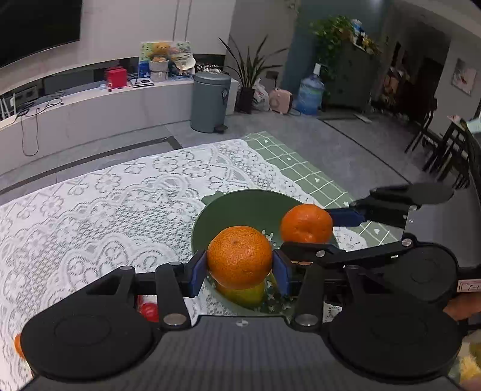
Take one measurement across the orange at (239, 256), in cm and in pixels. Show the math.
Physical size ≈ 4.3 cm
Endpoints: (239, 226), (239, 289)
Apparent size = 289 - 226 = 63 px
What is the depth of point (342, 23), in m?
1.75
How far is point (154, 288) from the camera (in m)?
0.09
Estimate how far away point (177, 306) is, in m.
0.07
